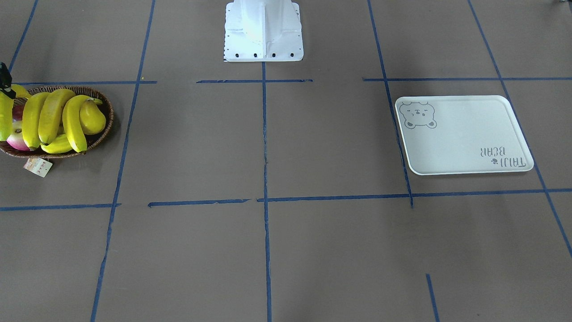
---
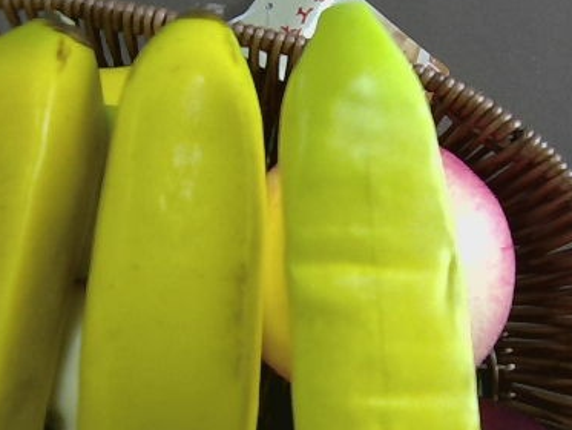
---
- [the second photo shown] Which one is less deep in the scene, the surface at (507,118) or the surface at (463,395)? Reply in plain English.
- Between the surface at (507,118) and the surface at (463,395), the one more in the foreground is the surface at (463,395).
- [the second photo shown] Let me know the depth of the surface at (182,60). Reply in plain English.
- The surface at (182,60) is at a depth of 169 millimeters.
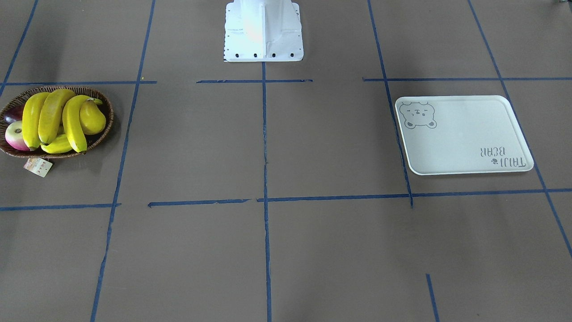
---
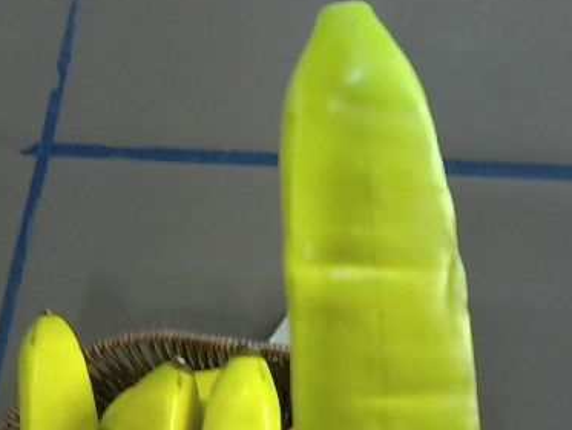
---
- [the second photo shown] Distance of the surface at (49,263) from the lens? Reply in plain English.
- The surface at (49,263) lies at roughly 164 millimeters from the camera.
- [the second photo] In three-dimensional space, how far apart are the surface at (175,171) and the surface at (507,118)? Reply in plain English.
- The straight-line distance between the surface at (175,171) and the surface at (507,118) is 106 millimeters.
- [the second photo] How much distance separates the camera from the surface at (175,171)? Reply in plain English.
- The camera's distance to the surface at (175,171) comes out to 159 millimeters.
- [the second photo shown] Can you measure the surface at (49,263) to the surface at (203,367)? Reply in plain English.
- distance from the surface at (49,263) to the surface at (203,367) is roughly 43 millimeters
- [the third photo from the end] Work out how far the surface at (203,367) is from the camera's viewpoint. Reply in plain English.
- The z-distance from the camera to the surface at (203,367) is 153 millimeters.
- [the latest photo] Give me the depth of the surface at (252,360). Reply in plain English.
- The surface at (252,360) appears at a camera distance of 349 millimeters.
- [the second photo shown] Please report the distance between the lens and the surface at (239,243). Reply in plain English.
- From the lens, the surface at (239,243) is about 159 millimeters away.
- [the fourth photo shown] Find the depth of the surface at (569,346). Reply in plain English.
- The camera depth at the surface at (569,346) is 397 millimeters.
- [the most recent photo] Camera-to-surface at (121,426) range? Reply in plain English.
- The estimated depth of the surface at (121,426) from the camera is 334 millimeters.
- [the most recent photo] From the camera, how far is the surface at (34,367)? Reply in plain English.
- Seen from the camera, the surface at (34,367) lies at a depth of 368 millimeters.
